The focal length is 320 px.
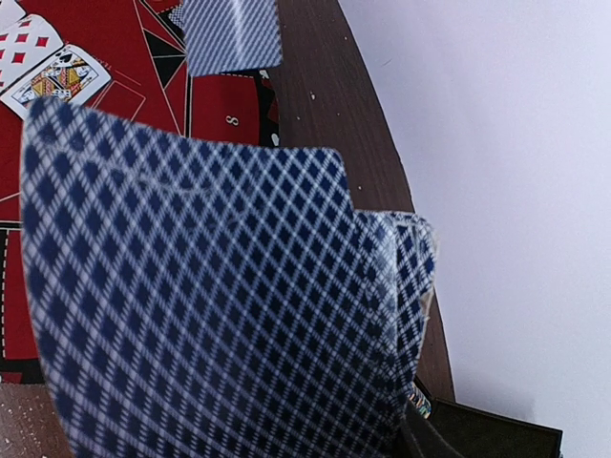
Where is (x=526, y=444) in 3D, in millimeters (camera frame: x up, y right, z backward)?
(-287, 285, -293)

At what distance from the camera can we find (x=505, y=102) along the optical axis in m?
0.396

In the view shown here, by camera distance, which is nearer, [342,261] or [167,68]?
[342,261]

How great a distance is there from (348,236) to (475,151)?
46.2 centimetres

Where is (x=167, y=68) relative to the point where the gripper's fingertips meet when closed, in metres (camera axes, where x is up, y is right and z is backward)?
(0.209, -0.141, -0.178)

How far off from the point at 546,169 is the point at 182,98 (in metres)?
0.463

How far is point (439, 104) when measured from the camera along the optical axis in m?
0.470

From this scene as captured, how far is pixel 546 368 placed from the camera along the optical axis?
0.377m

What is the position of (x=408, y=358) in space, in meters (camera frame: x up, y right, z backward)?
(-0.030, 0.022, -0.068)

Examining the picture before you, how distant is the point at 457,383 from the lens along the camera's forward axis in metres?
0.487

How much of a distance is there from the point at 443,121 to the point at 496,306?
11.97 inches

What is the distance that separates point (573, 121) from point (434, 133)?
0.224 meters

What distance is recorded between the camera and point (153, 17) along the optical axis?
0.268m

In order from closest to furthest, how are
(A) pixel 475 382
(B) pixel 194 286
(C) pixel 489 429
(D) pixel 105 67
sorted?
(B) pixel 194 286
(D) pixel 105 67
(C) pixel 489 429
(A) pixel 475 382

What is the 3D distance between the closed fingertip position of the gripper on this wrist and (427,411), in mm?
344

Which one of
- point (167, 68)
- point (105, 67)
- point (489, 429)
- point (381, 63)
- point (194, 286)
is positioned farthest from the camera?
point (381, 63)

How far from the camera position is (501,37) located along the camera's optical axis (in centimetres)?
37.8

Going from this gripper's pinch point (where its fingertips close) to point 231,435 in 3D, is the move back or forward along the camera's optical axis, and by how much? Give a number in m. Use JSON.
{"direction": "back", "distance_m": 0.042}

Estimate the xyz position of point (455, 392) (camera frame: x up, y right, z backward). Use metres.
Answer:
(-0.298, 0.261, -0.489)

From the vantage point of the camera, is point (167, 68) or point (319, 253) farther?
point (167, 68)

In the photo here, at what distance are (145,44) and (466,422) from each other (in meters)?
0.582

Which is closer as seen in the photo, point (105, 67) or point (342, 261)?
point (342, 261)

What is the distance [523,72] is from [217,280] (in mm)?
512

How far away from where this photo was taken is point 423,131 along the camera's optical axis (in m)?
0.497

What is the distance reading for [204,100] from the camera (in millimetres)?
292

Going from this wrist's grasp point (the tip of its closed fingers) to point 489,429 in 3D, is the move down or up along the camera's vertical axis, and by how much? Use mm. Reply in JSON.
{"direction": "down", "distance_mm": 214}

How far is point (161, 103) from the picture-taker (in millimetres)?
260
